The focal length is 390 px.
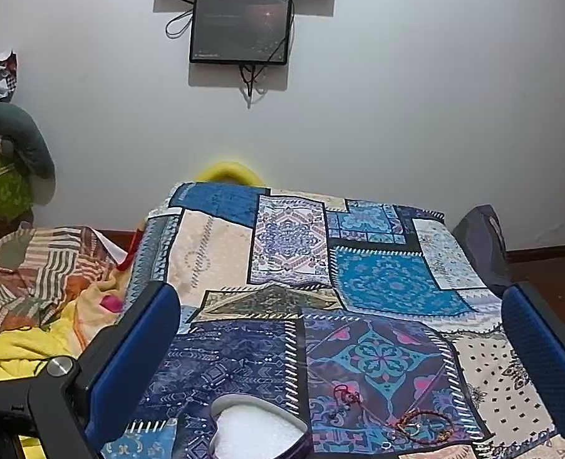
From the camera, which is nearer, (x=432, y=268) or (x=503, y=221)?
(x=432, y=268)

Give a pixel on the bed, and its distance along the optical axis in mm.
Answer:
(389,292), 745 mm

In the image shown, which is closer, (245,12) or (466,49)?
(245,12)

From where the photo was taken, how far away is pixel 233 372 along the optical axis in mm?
435

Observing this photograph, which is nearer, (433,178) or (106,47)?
(106,47)

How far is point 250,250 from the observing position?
83.9 centimetres

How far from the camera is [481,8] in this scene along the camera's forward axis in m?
1.375

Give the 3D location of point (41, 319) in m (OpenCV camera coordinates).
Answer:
(-0.563, 0.223, 0.749)

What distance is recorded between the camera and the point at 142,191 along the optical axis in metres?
1.659

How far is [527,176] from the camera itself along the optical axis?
5.599ft

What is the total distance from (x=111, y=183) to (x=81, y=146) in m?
0.223

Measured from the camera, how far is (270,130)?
1.582m

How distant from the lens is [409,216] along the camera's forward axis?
97.4cm

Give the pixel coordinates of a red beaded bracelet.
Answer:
[346, 396]

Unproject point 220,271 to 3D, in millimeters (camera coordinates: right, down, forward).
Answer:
(-125, 85, 768)

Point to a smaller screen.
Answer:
[242,26]

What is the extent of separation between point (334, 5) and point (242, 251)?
1145 mm

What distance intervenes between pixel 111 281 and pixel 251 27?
42.66 inches

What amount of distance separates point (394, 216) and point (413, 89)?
2.763 ft

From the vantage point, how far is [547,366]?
0.247 ft
